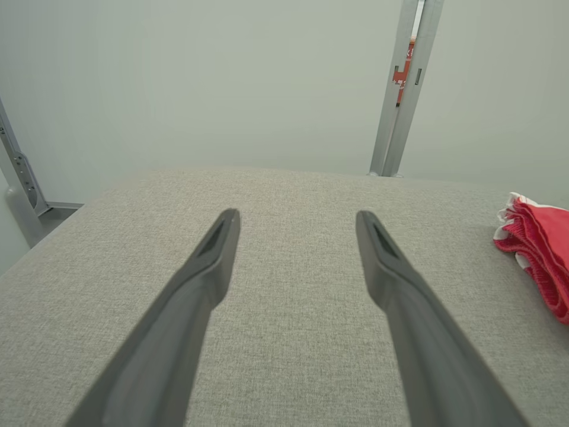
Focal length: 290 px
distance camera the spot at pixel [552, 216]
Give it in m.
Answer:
0.263 meters.
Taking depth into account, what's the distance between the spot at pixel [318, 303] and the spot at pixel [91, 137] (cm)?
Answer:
80.5 centimeters.
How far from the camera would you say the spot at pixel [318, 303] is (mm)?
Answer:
239 millimeters.
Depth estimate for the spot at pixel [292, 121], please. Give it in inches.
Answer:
28.0 inches.
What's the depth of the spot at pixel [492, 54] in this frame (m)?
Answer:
0.600 meters.
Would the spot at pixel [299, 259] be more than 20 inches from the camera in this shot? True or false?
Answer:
False.
